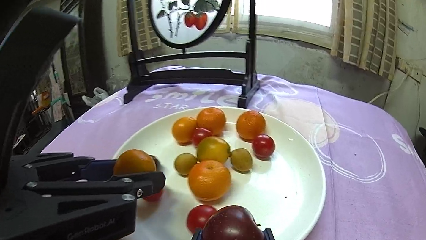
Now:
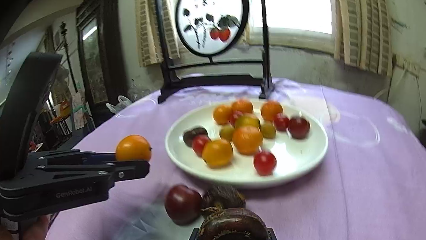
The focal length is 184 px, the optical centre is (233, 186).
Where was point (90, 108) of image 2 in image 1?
[69, 99]
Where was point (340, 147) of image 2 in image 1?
[338, 185]
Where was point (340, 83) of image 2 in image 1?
[334, 81]
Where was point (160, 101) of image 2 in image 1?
[126, 101]
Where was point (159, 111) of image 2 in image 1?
[120, 116]
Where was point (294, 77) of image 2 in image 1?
[283, 72]
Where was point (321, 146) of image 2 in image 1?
[315, 193]
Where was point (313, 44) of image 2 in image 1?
[308, 37]
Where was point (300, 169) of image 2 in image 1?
out of view
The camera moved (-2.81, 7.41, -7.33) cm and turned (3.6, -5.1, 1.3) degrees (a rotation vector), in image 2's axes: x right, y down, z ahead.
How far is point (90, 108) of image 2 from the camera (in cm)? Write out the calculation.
Same point in image 1: (69, 99)
Lens distortion: too large to triangulate
Estimated depth ≈ 134.3 cm
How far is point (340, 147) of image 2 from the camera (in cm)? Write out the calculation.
Same point in image 1: (338, 185)
Lens distortion: too large to triangulate
Estimated depth ≈ 27.2 cm
